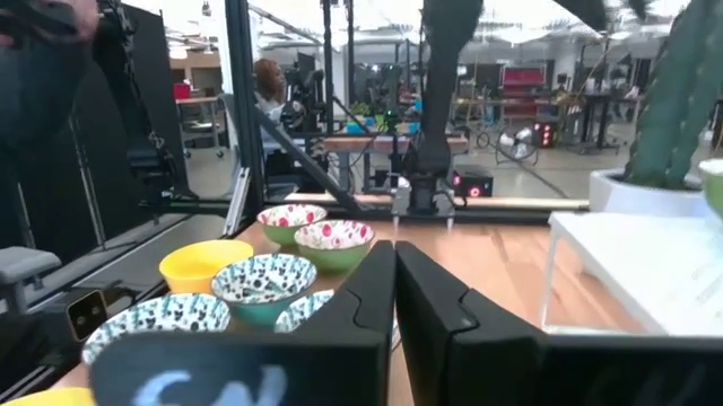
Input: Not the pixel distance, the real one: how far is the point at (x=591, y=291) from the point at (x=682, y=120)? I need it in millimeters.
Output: Around 252 millimeters.
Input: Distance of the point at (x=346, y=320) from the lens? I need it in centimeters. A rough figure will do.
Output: Roughly 6 centimeters from the viewpoint.
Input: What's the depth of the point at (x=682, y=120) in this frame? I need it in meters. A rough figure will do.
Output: It's 0.45 meters away.
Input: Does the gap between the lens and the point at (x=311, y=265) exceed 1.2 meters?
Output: No
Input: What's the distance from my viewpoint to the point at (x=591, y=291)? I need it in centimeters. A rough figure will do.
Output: The point at (x=591, y=291) sits about 53 centimeters away.
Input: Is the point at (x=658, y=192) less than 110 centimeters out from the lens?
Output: Yes
